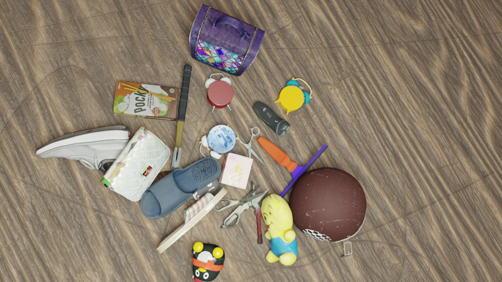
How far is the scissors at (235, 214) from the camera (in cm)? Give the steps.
Edges: (252, 181), (232, 227)
Actual size across the view ~ 15.8 cm
Size in the image = sqrt((252 - 232)**2 + (227 - 181)**2) = 50 px
Focal length ~ 360 px
Depth = focal length * actual size / size in the image = 360 * 15.8 / 50 = 113.8 cm
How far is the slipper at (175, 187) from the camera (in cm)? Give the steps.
Edges: (140, 209), (220, 163)
Actual size across the view ~ 26.3 cm
Size in the image = sqrt((220 - 140)**2 + (209 - 163)**2) = 92 px
Depth = focal length * actual size / size in the image = 360 * 26.3 / 92 = 102.9 cm
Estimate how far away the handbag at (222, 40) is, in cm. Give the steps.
Edges: (191, 28), (256, 56)
Actual size across the view ~ 21.9 cm
Size in the image = sqrt((256 - 191)**2 + (56 - 28)**2) = 71 px
Depth = focal length * actual size / size in the image = 360 * 21.9 / 71 = 111.0 cm
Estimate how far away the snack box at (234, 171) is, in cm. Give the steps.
Edges: (240, 155), (231, 186)
Actual size across the view ~ 9.9 cm
Size in the image = sqrt((240 - 231)**2 + (186 - 155)**2) = 32 px
Depth = focal length * actual size / size in the image = 360 * 9.9 / 32 = 111.4 cm
